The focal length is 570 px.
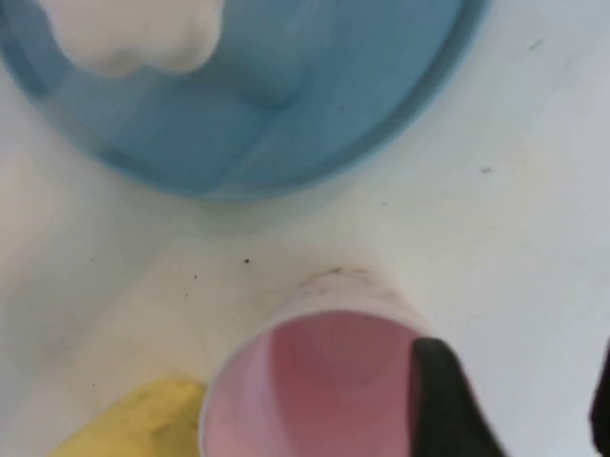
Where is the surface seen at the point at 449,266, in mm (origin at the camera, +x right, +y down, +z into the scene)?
(62, 13, 243)

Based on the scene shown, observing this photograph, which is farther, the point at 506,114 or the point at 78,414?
the point at 78,414

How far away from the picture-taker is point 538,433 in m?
0.255

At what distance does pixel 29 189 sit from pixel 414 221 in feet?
0.533

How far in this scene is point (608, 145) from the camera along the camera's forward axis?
22.9 cm

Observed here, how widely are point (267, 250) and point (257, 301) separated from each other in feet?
0.074

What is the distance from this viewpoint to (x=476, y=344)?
24.8 cm

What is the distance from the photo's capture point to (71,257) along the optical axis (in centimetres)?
25.2

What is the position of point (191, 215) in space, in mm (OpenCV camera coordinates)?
(-47, -9, 247)

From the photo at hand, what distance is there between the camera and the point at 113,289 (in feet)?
0.839

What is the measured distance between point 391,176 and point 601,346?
0.376ft

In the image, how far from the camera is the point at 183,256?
0.250 meters

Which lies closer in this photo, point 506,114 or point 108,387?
point 506,114

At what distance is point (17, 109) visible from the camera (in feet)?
0.779

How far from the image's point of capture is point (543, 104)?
22.7cm

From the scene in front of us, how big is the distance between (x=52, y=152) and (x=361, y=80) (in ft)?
0.430
